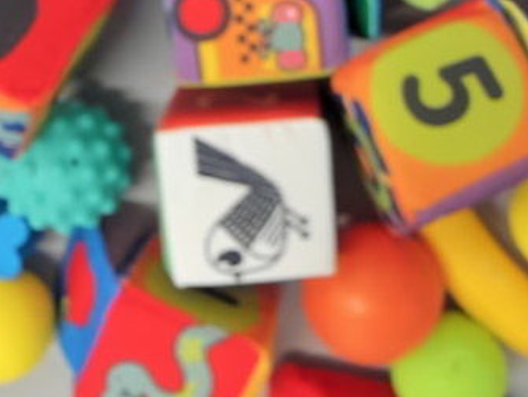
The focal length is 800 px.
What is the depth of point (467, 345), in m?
0.421
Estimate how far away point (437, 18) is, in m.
0.357
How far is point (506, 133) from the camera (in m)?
0.343
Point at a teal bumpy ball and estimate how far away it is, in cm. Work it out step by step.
Pixel: (68, 179)
Endpoints: (18, 214), (120, 128)
Apparent span = sqrt((120 - 18)**2 + (214 - 128)**2) = 133 px
True span ~ 6.5 cm
Distance = focal length * true span / apparent span = 800 * 6.5 / 133 = 39.1 cm
